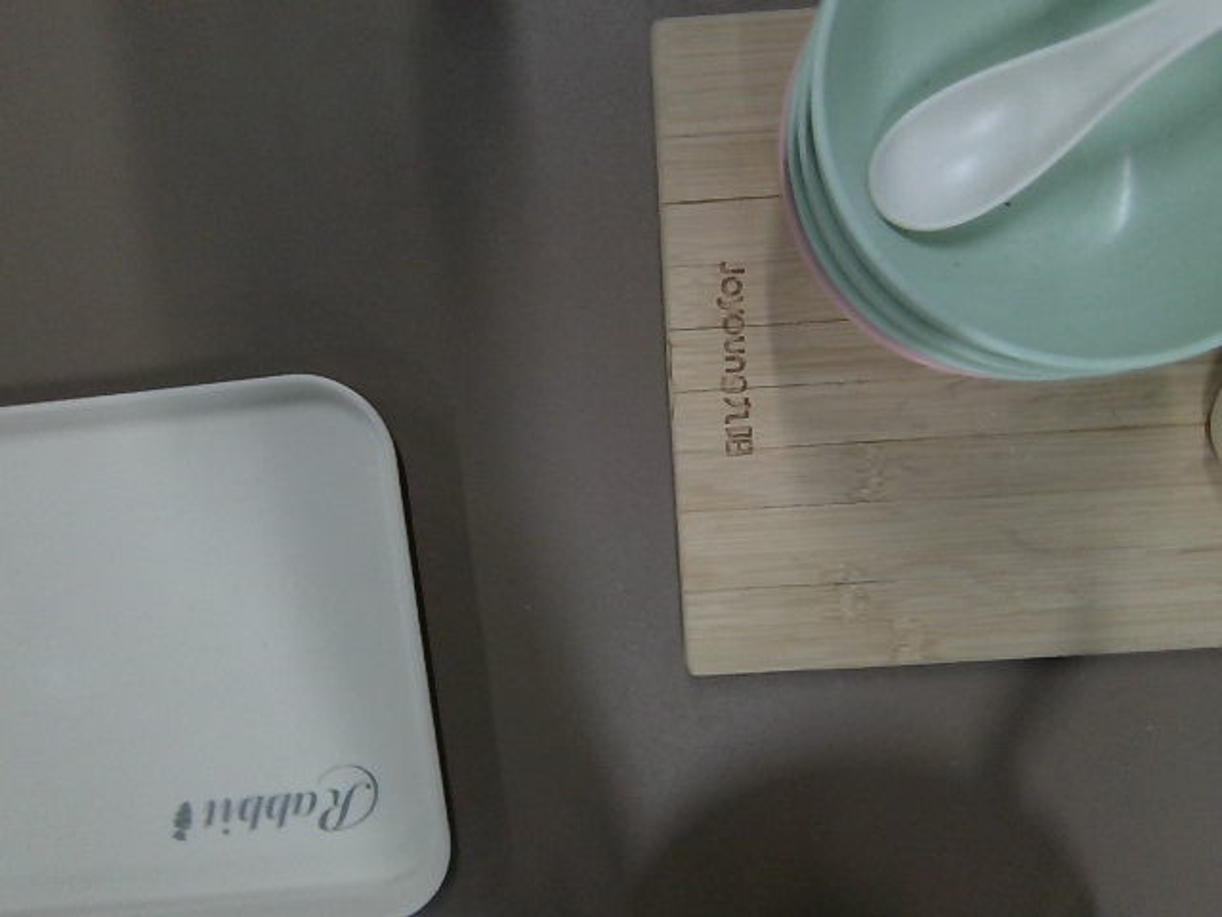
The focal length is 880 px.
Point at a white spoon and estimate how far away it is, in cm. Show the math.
Pixel: (986, 134)
Edge pixels: (1024, 55), (1070, 148)
Size in the image = √((1070 - 1024)² + (148 - 55)²) = 104 px
Real size ≈ 2.8 cm
Depth = focal length × real size / size in the image = 880 × 2.8 / 104 = 23.7 cm
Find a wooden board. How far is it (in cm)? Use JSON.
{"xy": [888, 514], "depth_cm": 32.6}
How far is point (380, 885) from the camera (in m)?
0.362
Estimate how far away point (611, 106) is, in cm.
32.6
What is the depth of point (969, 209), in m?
0.248
